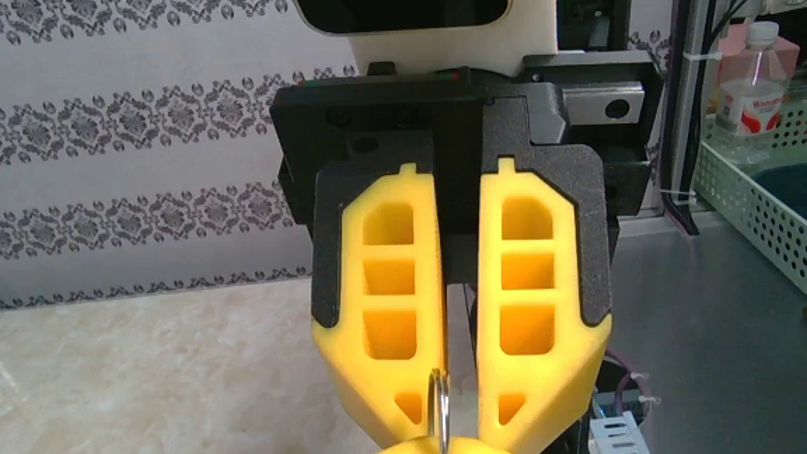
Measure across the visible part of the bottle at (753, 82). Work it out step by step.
True size ≈ 16.2 cm
Edge pixels: (734, 162), (768, 21)
Apparent size = sqrt((768 - 734)^2 + (162 - 21)^2) = 145 px
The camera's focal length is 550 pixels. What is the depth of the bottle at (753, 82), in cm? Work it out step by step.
Distance = focal length * true size / apparent size = 550 * 16.2 / 145 = 61.4 cm
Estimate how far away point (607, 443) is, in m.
0.46
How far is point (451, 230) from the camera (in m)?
0.16
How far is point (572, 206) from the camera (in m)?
0.12
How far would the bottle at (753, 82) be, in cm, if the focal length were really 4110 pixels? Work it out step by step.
Distance = focal length * true size / apparent size = 4110 * 16.2 / 145 = 459.2 cm
